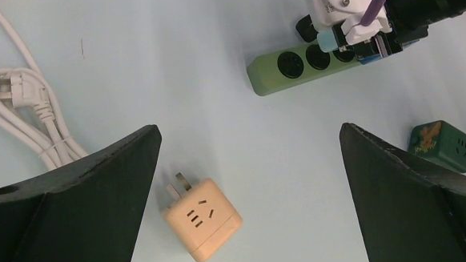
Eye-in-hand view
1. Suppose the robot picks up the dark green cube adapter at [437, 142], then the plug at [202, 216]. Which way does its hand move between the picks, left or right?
left
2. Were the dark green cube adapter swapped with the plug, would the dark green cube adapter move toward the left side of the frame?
yes
